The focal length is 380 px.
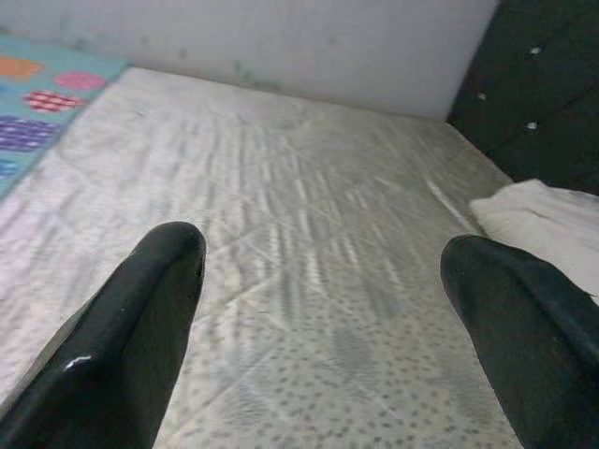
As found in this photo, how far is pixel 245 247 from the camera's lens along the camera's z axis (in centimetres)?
64.2

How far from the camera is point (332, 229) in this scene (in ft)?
2.452

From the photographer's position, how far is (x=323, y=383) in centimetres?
47.4

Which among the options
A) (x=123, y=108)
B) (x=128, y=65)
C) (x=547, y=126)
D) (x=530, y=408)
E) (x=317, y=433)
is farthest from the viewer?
(x=128, y=65)

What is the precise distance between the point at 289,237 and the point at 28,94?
73.6 cm

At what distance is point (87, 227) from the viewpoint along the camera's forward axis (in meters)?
0.595

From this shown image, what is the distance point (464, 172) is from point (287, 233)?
0.703 m

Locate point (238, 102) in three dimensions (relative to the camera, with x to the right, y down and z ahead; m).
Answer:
(-0.215, -0.378, 1.177)

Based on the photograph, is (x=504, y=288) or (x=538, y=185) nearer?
(x=504, y=288)

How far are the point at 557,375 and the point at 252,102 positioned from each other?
4.044ft

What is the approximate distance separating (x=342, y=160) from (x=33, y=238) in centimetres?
70.0

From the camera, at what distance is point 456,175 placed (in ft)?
3.686

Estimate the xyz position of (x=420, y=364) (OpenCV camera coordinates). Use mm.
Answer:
(158, 196, 534)

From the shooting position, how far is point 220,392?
43.5 cm

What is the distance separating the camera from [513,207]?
80.8cm

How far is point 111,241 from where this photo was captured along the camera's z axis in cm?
58.3

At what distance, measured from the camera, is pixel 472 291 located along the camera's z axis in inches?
3.52

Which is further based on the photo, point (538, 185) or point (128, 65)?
point (128, 65)

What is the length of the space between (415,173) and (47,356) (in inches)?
42.02

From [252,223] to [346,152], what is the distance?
1.511 ft

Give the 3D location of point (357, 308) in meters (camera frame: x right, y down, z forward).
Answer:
(0.077, 0.130, 0.591)

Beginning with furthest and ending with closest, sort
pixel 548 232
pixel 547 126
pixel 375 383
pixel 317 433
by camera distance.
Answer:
pixel 547 126, pixel 548 232, pixel 375 383, pixel 317 433

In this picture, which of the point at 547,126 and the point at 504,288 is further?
the point at 547,126
